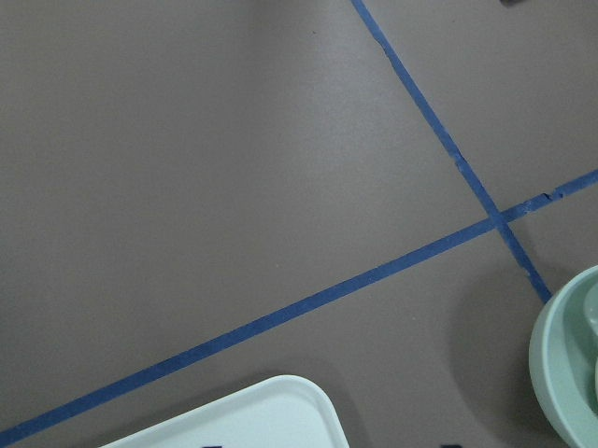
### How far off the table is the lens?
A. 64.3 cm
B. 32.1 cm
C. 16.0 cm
B. 32.1 cm

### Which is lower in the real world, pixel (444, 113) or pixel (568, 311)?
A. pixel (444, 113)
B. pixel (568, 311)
A. pixel (444, 113)

